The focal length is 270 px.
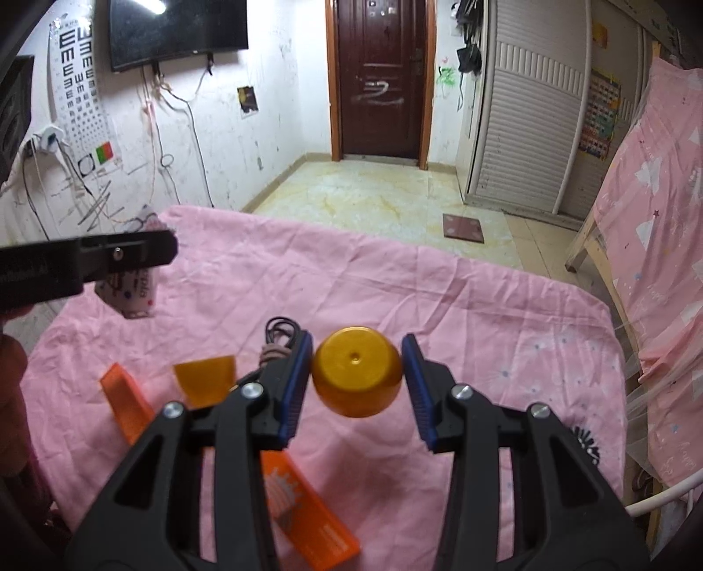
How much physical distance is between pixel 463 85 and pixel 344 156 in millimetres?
1322

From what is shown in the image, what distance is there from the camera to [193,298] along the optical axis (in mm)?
207

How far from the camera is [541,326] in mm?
176

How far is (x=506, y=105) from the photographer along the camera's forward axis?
1262 millimetres

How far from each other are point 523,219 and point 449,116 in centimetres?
106.5

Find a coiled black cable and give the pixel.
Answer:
(279, 334)

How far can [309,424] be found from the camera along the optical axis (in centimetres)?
13.8

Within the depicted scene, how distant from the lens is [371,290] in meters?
0.210

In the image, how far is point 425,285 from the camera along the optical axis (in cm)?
20.8

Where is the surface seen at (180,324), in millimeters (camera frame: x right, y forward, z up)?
(-144, 186, -39)

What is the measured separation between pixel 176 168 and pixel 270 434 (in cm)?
140.0

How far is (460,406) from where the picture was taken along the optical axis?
0.070m

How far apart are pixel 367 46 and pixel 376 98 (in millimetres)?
521

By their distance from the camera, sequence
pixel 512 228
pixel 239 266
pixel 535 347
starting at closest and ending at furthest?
pixel 535 347
pixel 239 266
pixel 512 228

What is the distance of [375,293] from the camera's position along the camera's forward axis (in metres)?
0.208

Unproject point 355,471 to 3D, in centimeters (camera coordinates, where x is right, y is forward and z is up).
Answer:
(-0.1, 11.8, -10.4)

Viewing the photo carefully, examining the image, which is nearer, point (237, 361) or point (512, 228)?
point (237, 361)

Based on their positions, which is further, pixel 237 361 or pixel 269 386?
pixel 237 361
